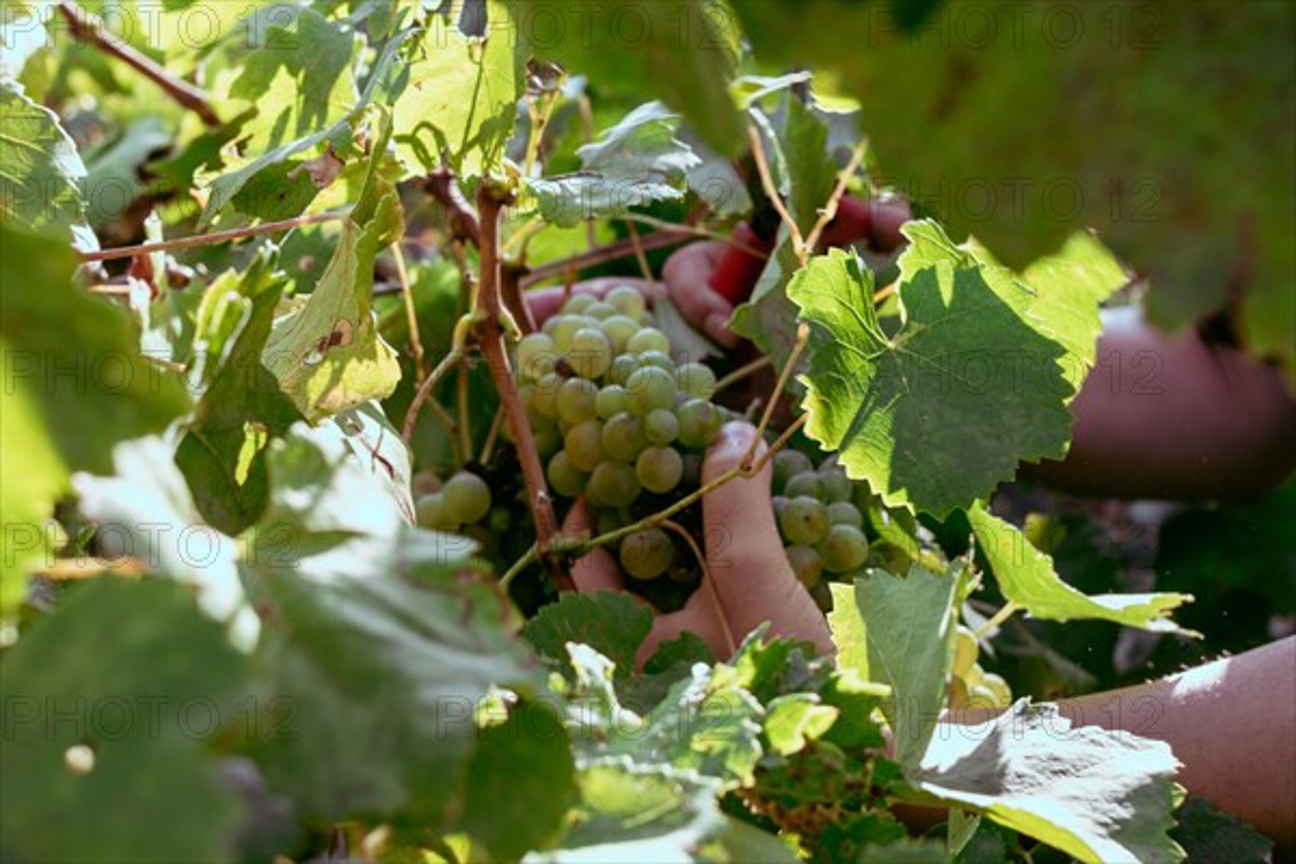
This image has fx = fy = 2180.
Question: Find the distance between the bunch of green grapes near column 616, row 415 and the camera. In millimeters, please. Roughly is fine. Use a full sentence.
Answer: The image puts the bunch of green grapes near column 616, row 415 at a depth of 1129 mm.

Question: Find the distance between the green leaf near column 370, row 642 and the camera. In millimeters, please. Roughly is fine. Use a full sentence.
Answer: The image puts the green leaf near column 370, row 642 at a depth of 675 mm.

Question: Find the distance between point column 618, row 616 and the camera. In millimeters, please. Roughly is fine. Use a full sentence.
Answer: The image puts point column 618, row 616 at a depth of 1027 mm.

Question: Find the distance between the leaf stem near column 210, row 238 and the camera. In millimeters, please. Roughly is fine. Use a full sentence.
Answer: The image puts the leaf stem near column 210, row 238 at a depth of 1016 mm.

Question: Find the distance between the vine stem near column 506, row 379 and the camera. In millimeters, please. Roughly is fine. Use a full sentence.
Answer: The image puts the vine stem near column 506, row 379 at a depth of 1087 mm.

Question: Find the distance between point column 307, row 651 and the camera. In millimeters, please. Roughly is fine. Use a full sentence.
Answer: The image puts point column 307, row 651 at a depth of 672 mm.

